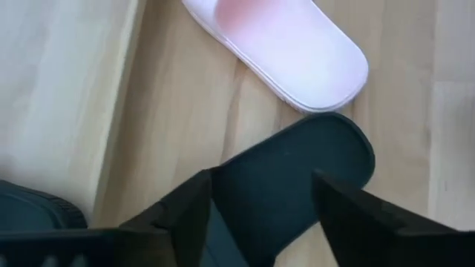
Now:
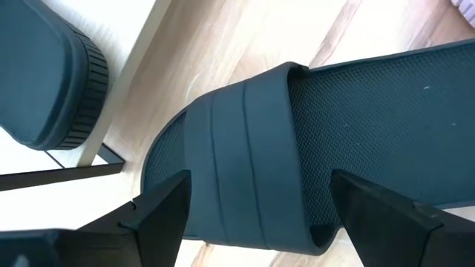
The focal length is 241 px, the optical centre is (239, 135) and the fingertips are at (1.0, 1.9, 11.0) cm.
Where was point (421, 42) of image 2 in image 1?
[278, 124]
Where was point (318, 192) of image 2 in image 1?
[253, 240]
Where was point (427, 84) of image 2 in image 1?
[285, 152]
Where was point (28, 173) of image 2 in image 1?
out of view
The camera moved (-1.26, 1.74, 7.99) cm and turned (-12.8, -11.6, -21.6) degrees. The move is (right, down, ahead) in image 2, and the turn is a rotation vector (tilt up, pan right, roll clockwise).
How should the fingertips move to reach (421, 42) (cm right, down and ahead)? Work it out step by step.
Same point in image 1: (278, 124)
Lens distortion: small
Without the rotation = (278, 124) rotated by (12.8, 11.6, 21.6) degrees = (344, 94)
Shift in x = 344 - 421 = -77 px
Pixels from centre = 344 - 239 = 105 px
Depth = (focal length * move right - pixels from centre * move ahead) / shift = (241 * (-1.26) - 105 * 7.99) / (-77) = (-303.66 - 838.95) / (-77) = -1142.61 / (-77) = 14.8 cm
Right of the camera: about 11.4 cm
Down from the camera: about -5.8 cm
Offset = (right, down, depth) - fingertips = (11.4, -5.8, 14.8) - (1.0, 1.9, 11.0) = (10.4, -7.7, 3.8) cm
Between the fingers? no
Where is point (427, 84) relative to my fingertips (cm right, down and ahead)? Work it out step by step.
Same point in image 1: (285, 152)
Lens distortion: small
Without the rotation = (285, 152) rotated by (12.8, 11.6, 21.6) degrees = (337, 125)
Shift in x = 337 - 427 = -90 px
Pixels from centre = 337 - 239 = 98 px
Depth = (focal length * move right - pixels from centre * move ahead) / shift = (241 * (-1.26) - 98 * 7.99) / (-90) = (-303.66 - 783.02) / (-90) = -1086.68 / (-90) = 12.1 cm
Right of the camera: about 9.6 cm
Down from the camera: about -2.6 cm
Offset = (right, down, depth) - fingertips = (9.6, -2.6, 12.1) - (1.0, 1.9, 11.0) = (8.6, -4.5, 1.1) cm
Between the fingers? no
